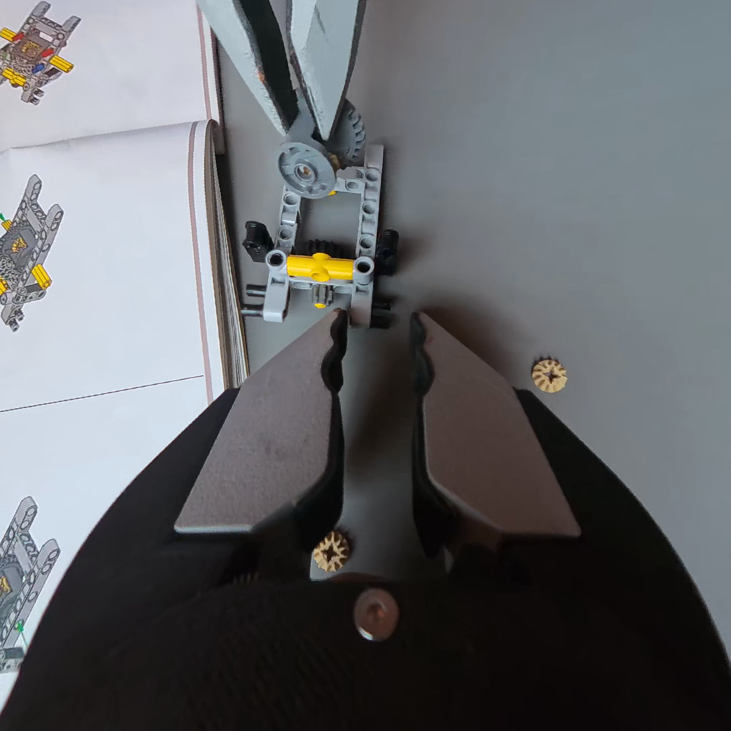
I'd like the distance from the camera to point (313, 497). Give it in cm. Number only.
7.1
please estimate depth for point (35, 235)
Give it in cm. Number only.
16.5
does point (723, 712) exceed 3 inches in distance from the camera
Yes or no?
No.
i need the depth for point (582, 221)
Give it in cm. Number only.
15.5
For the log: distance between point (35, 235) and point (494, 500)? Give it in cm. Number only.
20.6
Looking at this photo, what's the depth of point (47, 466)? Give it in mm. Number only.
152
